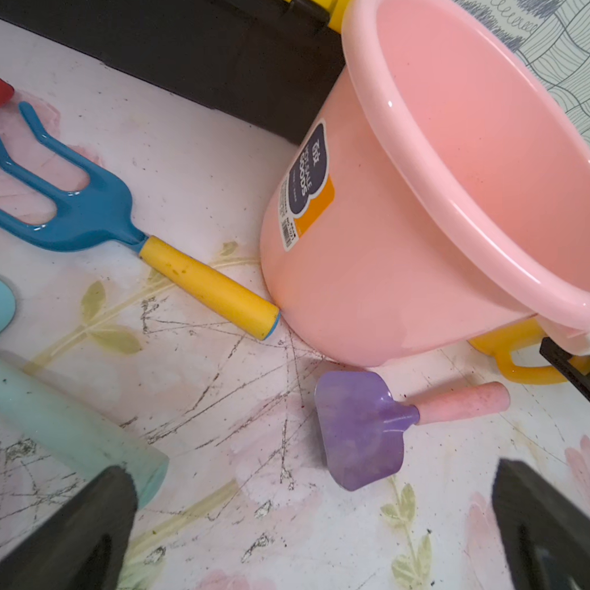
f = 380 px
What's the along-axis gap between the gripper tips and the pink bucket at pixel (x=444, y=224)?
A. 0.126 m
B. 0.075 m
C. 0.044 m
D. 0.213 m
B. 0.075 m
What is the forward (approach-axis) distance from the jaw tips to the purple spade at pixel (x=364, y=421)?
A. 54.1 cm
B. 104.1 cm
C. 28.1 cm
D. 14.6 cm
D. 14.6 cm
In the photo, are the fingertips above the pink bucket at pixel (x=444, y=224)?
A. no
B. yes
A. no
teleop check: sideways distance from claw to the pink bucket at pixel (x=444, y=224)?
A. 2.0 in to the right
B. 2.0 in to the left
A. 2.0 in to the right
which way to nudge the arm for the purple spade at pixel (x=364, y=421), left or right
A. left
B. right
B. right
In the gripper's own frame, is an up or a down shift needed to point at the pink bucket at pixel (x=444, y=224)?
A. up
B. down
A. up
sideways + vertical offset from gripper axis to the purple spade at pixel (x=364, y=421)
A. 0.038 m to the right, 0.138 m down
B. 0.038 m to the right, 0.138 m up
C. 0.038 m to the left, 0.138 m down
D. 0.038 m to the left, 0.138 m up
A. 0.038 m to the right, 0.138 m down
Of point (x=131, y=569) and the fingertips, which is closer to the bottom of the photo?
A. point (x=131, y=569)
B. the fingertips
A. point (x=131, y=569)
